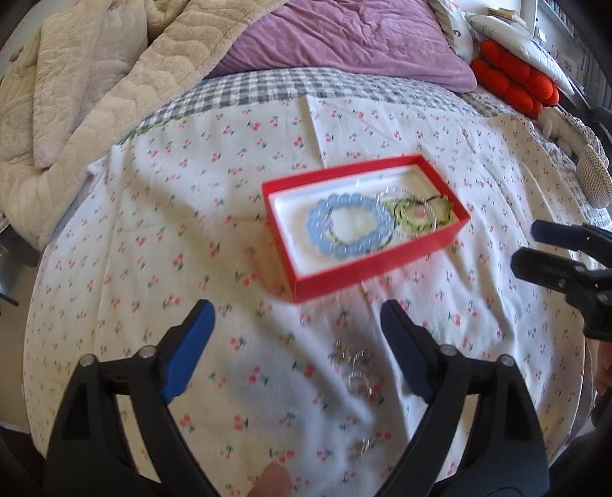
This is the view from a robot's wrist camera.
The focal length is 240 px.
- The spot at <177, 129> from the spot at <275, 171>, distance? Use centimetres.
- Approx. 17.5 centimetres.
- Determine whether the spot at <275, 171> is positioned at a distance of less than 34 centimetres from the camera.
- Yep.
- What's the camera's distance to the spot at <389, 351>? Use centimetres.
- Approx. 16.6 centimetres.
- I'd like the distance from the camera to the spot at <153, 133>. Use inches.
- Approx. 11.5 inches.
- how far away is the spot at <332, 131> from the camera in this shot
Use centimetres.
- Approx. 29.6 centimetres.
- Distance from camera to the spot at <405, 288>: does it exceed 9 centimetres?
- Yep.
